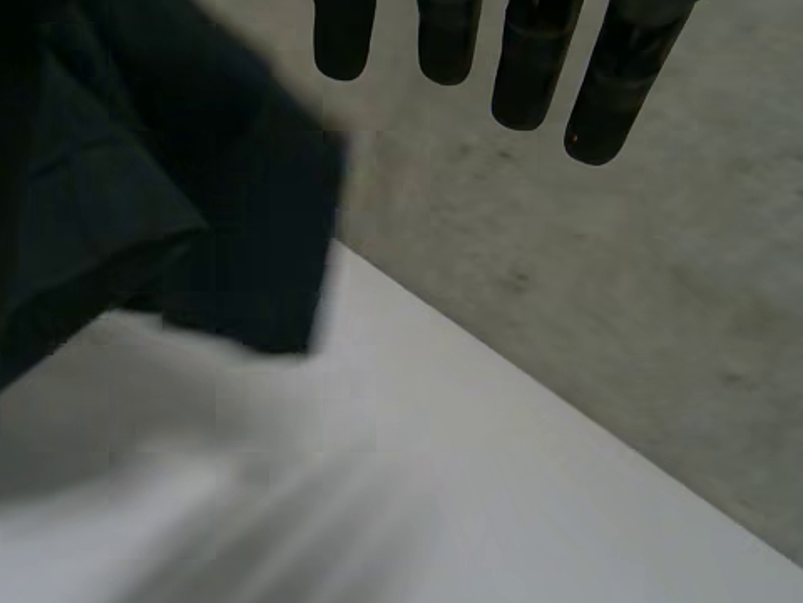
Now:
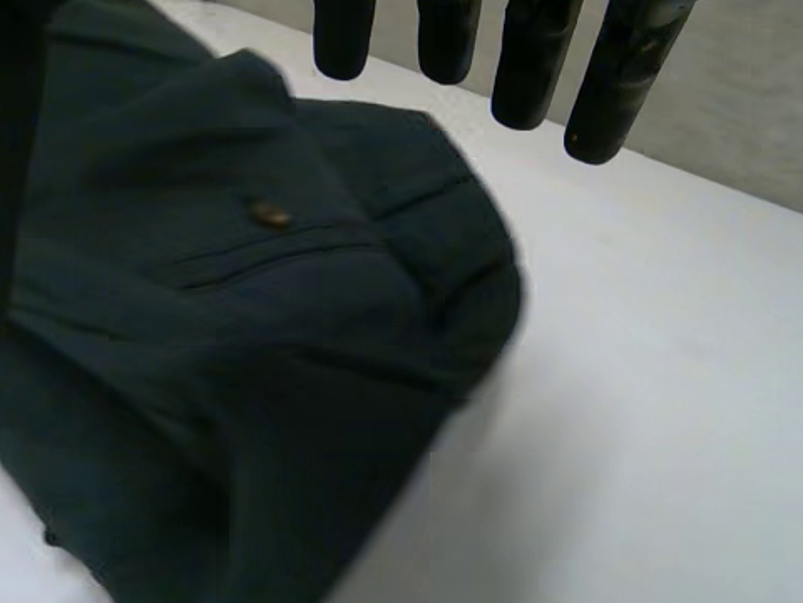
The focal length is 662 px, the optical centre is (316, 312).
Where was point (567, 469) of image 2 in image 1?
[142, 565]
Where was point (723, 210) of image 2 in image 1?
[409, 324]
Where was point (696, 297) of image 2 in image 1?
[341, 407]
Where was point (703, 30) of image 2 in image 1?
[422, 166]
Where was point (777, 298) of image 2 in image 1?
[413, 415]
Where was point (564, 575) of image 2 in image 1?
out of view
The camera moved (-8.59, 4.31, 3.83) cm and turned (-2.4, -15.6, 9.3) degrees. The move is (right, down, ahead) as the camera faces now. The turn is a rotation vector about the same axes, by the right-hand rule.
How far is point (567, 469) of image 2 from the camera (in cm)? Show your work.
In image 1: (142, 565)
Lens distortion: small
Without the rotation = (142, 565) rotated by (2.4, 15.6, -9.3) degrees = (365, 537)
Parallax in x = 365 - 567 = -202 px
Pixels from centre = 365 - 316 = 49 px
Depth = (focal length · move right - pixels from centre · move ahead) / parallax = (662 · (-8.59) - 49 · 3.83) / (-202) = (-5686.58 - 187.67) / (-202) = -5874.25 / (-202) = 29.1 cm
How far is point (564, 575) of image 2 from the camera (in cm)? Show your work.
In image 1: out of view, so can't triangulate
Depth ≈ 24.7 cm
